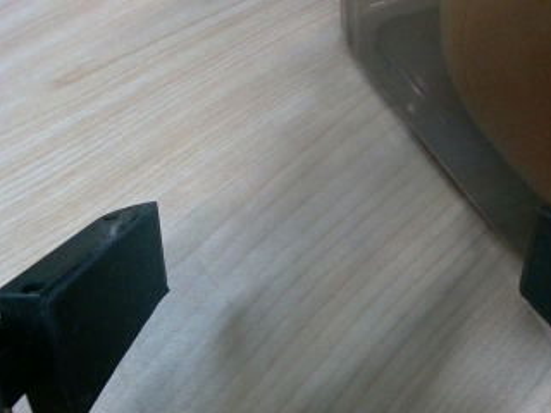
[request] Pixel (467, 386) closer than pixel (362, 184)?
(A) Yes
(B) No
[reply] A
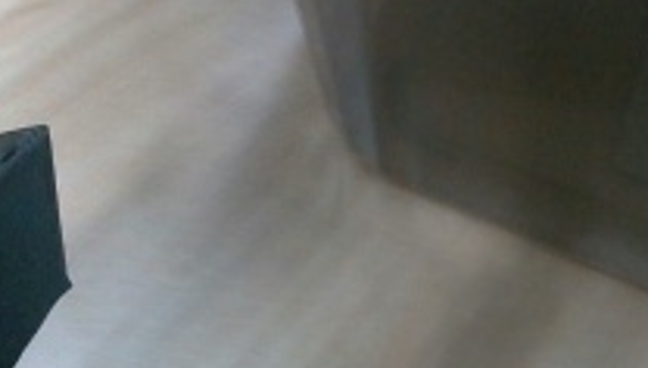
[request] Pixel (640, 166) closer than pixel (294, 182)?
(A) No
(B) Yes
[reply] B
